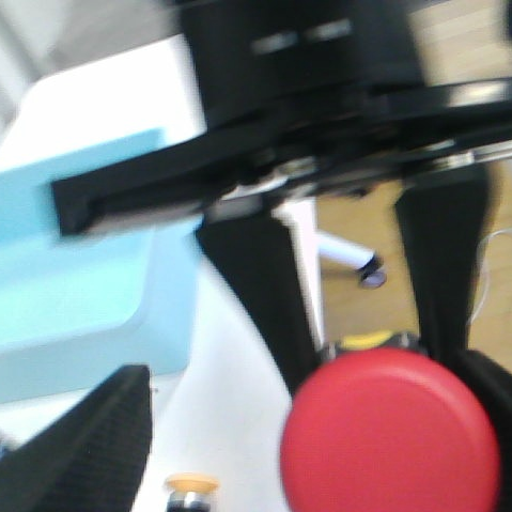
In a camera frame with z pointing forward, is the z-offset from the yellow-capped button located at (191, 493) to the cap located at (389, 433) negative or positive?
negative

If you're looking at the yellow-capped button located at (191, 493) in the image and want to look at the cap located at (389, 433) next, which way do you shift your gaze, right or left?
right

If the yellow-capped button located at (191, 493) should be pushed away from the cap located at (389, 433), do the fingers go on its left or right side in the camera image?
right

